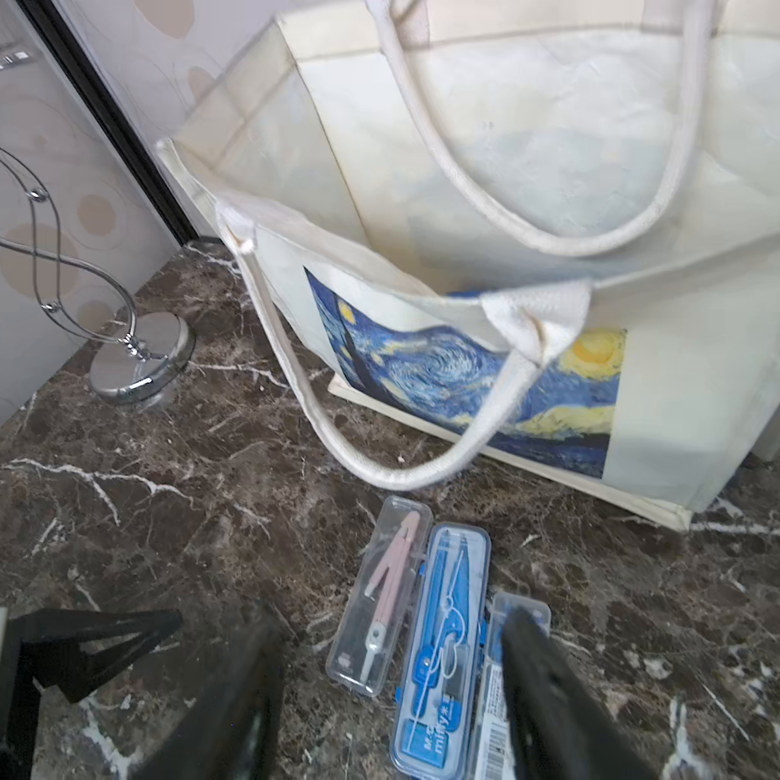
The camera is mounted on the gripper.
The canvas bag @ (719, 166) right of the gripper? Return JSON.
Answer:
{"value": true}
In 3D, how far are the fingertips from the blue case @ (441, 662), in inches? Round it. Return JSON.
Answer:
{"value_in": 10}
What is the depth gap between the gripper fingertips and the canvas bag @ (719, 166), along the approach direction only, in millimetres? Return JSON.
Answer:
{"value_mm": 221}
